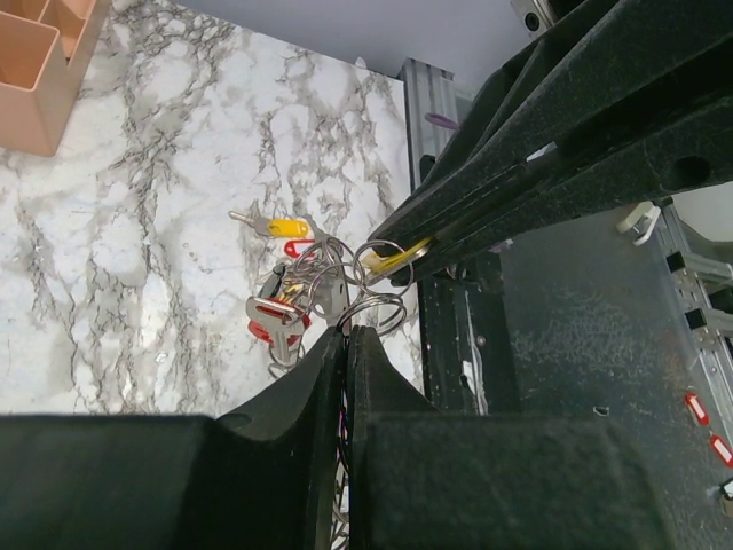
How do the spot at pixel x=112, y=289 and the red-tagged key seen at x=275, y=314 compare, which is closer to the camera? red-tagged key seen at x=275, y=314
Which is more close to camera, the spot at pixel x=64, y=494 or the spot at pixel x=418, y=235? spot at pixel x=64, y=494
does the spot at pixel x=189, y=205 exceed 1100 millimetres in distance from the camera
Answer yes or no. no
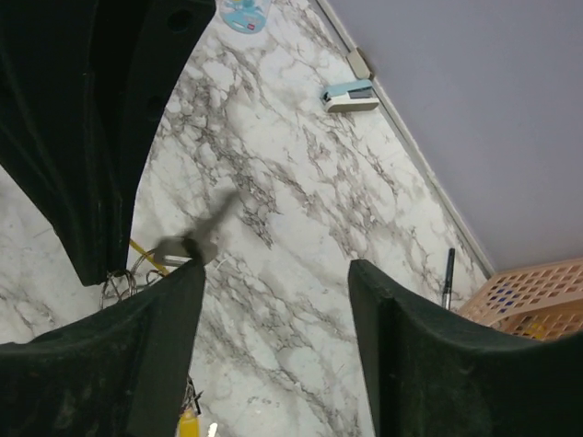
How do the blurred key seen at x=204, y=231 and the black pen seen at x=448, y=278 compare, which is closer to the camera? blurred key
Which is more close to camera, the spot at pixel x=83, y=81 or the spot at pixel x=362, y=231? spot at pixel x=83, y=81
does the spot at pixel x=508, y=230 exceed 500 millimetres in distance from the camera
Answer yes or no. yes
